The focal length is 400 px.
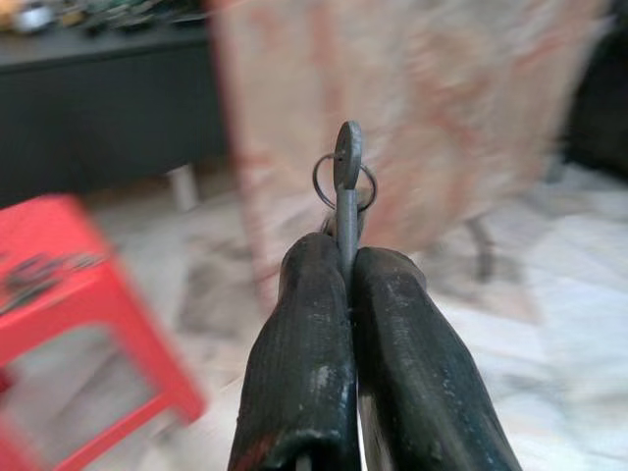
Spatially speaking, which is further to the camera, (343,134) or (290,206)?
(290,206)

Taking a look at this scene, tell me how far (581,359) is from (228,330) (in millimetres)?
853

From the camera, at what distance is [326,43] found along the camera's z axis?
1.596 ft

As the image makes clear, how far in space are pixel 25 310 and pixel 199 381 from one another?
472 mm

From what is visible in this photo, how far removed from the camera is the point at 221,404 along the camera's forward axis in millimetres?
862

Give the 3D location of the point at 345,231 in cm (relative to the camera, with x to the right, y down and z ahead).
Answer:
(0.6, -0.1, 8.9)

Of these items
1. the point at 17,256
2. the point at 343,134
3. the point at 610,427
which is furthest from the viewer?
the point at 610,427

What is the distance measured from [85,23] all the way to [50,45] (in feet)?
0.44

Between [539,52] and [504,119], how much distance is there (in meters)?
0.14

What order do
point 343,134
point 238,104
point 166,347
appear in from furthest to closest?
point 166,347
point 238,104
point 343,134

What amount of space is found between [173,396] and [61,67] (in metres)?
0.73

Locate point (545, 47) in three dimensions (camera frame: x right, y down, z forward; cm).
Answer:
(45.9, -38.1, 80.3)

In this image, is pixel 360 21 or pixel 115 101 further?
pixel 115 101

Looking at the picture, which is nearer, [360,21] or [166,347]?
[360,21]

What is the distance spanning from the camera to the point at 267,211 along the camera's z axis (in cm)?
57.5

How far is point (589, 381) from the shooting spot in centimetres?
90.7

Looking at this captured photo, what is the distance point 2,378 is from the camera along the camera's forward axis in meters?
0.85

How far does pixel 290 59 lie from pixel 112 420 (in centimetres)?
79.5

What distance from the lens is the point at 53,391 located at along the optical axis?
864 mm

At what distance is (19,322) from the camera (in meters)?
0.49

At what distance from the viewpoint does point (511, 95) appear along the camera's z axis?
0.81 meters

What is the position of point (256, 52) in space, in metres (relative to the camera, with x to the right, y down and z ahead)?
(-0.069, -0.203, 0.442)

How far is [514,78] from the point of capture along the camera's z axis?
2.592 feet
